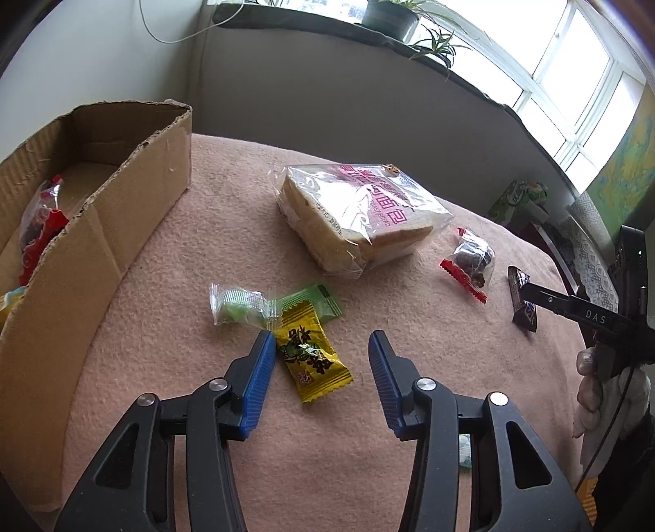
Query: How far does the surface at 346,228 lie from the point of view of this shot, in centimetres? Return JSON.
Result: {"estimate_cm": 13.8}
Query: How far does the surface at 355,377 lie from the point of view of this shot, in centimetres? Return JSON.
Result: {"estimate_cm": 12.7}
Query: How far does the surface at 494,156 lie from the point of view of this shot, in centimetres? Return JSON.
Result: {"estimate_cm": 63.1}
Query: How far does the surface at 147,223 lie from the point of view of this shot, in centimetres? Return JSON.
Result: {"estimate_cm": 12.2}
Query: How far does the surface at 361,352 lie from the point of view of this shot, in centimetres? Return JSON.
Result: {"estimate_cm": 13.7}
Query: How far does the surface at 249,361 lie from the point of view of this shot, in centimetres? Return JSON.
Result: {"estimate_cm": 9.3}
